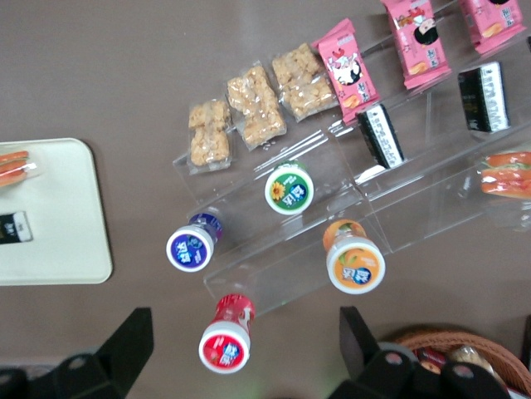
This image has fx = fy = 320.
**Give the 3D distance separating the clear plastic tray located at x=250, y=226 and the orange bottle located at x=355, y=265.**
270 millimeters.

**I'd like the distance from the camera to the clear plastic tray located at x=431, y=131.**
495 millimeters.

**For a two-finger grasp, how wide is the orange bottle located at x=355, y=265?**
52 millimeters.

